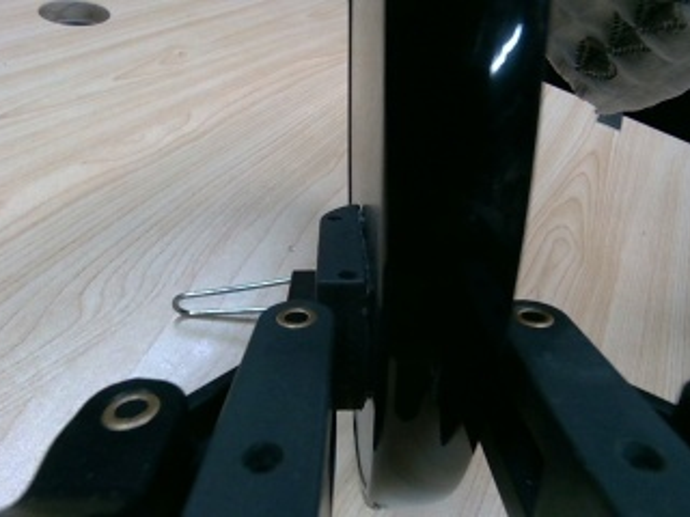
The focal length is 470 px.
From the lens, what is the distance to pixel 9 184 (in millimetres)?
230

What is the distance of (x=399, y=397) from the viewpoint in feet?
0.222

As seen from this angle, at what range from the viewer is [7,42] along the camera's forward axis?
321mm

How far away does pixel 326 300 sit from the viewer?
0.085 metres

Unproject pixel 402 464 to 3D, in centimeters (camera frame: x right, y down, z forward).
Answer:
(0.9, 3.3, 7.5)

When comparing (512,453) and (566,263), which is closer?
(512,453)

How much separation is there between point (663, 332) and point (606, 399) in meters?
0.223

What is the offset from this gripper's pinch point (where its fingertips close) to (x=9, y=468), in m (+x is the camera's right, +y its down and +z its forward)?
(-0.111, 0.070, 0.039)

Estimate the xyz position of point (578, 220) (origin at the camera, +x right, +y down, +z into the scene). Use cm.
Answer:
(14.9, -2.4, 29.5)

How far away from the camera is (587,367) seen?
2.60 inches

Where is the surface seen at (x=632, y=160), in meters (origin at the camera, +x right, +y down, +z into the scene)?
(0.229, -0.078, 0.366)

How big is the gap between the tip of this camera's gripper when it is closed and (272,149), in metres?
0.198

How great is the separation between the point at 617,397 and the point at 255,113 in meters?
0.296

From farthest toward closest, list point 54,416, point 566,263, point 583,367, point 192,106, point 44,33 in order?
point 44,33 > point 192,106 > point 566,263 > point 54,416 > point 583,367

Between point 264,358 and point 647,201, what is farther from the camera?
point 647,201

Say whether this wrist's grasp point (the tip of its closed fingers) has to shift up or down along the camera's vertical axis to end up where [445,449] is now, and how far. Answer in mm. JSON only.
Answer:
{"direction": "down", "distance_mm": 35}

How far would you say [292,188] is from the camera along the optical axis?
0.266 m

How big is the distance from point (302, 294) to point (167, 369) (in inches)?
4.18

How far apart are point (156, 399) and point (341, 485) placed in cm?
11.7

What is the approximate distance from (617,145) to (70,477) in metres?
0.432

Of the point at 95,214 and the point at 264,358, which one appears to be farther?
the point at 95,214

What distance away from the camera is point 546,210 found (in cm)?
29.6

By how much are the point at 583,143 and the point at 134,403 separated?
15.59 inches

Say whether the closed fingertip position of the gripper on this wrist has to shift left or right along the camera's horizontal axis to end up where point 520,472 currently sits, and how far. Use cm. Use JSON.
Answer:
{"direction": "right", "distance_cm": 1.9}

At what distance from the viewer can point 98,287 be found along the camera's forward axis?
0.650 ft

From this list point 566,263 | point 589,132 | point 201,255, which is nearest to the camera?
point 201,255

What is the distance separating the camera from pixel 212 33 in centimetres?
38.9
